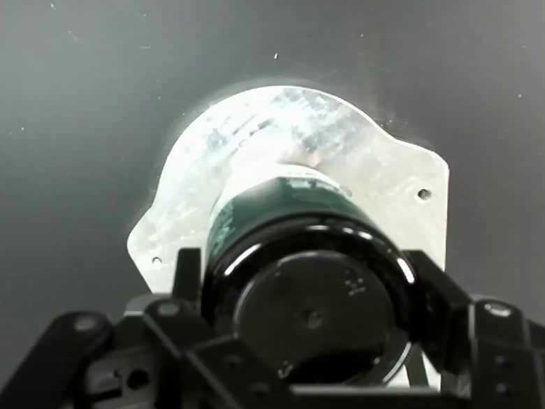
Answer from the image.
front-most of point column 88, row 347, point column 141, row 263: point column 88, row 347
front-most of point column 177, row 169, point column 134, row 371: point column 134, row 371
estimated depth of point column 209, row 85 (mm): 302
